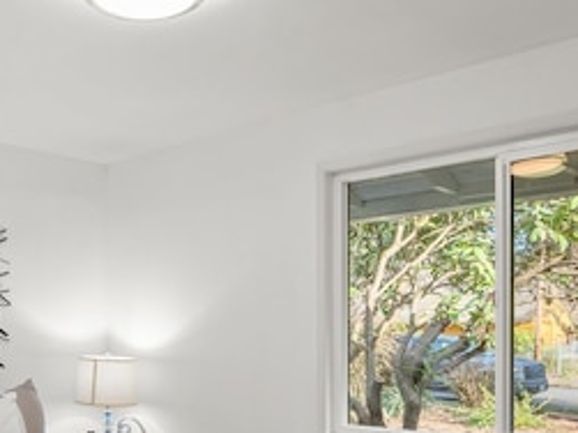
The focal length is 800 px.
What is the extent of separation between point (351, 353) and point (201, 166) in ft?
4.33

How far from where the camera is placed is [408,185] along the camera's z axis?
12.3 ft

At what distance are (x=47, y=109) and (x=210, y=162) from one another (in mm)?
948

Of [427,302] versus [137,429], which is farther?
[137,429]

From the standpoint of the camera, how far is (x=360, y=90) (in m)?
3.69

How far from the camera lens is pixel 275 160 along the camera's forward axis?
13.2 feet

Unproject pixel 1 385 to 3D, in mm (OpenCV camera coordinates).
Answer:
(-1550, 905, 4068)

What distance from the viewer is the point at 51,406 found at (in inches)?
171

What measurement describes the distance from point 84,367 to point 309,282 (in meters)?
1.39

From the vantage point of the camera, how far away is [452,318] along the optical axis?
356cm

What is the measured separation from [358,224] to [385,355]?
63cm

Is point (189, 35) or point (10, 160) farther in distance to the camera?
point (10, 160)

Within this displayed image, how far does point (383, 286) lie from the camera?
380 centimetres

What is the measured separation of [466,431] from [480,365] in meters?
0.29

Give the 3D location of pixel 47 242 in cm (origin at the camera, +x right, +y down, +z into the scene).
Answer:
(-139, 15, 446)

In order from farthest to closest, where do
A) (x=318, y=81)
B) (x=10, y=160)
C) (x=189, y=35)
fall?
(x=10, y=160), (x=318, y=81), (x=189, y=35)

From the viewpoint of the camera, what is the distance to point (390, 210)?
381 cm

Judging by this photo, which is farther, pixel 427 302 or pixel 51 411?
pixel 51 411

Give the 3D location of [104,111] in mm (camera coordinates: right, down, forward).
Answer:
(-890, -498, 3841)

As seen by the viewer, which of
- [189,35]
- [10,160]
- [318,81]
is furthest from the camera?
[10,160]

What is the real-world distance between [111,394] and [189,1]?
2.40 meters

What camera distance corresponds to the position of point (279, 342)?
3882mm

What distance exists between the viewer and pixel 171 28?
292 centimetres
